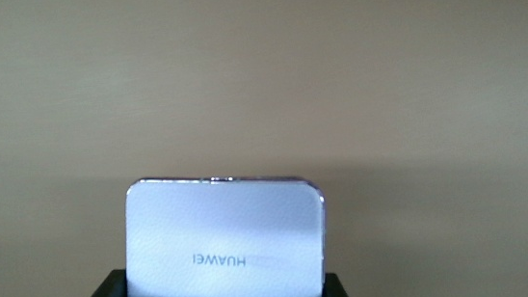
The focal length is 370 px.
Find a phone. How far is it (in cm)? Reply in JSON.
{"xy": [225, 250], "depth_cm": 13.7}
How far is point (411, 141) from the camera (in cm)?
24.0
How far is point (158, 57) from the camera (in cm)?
23.6
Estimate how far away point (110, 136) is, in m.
0.24
